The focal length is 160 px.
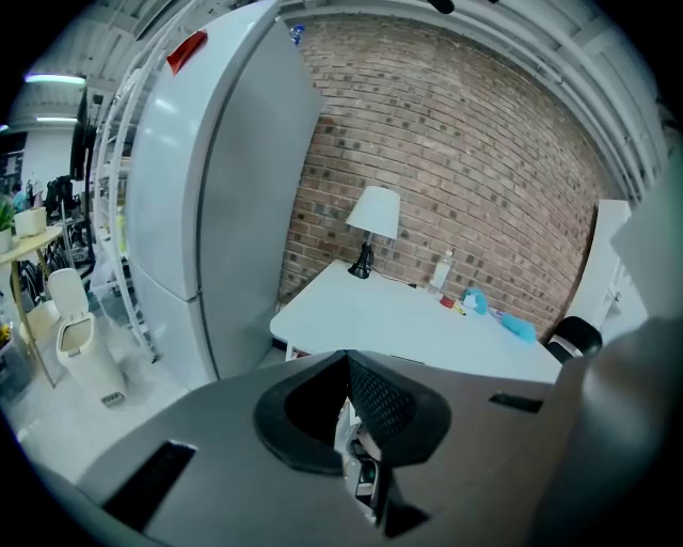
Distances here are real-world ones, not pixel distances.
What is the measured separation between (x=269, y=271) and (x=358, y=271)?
41.4 cm

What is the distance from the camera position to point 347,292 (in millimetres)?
515

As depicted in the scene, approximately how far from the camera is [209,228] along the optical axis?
0.334 m

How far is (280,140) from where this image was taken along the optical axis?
1.461 ft

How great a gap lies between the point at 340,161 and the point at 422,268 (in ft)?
2.188

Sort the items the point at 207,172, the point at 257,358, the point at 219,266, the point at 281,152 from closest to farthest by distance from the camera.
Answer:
the point at 207,172
the point at 219,266
the point at 281,152
the point at 257,358

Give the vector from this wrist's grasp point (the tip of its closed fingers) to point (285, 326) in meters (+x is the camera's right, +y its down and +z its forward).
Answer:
(-0.121, 0.055, 0.183)

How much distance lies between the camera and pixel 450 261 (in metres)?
0.688

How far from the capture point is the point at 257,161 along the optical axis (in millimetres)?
402

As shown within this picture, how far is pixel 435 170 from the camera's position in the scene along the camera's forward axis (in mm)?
630

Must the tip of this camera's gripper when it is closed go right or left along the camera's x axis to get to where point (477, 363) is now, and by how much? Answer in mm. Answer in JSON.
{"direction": "right", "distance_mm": 352}

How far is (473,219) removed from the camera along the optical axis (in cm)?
65.8

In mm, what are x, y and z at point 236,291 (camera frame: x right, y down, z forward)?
(-391, 75, 522)

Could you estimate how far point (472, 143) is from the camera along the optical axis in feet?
1.793

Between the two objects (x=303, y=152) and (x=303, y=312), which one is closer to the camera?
(x=303, y=312)

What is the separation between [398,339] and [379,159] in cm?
75.2

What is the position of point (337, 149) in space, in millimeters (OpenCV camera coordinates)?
(-29, -594, 678)

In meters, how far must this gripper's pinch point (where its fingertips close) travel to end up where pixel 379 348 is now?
0.239

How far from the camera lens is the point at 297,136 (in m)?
0.519

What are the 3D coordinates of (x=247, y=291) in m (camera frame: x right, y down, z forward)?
(-0.389, 0.083, 0.589)

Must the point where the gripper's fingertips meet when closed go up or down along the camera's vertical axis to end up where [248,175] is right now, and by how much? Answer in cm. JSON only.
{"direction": "up", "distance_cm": 33.2}

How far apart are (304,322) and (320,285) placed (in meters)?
0.186

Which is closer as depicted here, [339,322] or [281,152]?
[339,322]

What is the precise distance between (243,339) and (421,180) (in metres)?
1.111

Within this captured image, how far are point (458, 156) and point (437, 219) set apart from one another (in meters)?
0.343

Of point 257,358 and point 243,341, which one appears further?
point 257,358

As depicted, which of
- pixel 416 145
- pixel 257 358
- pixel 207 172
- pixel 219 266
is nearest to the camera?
pixel 207 172
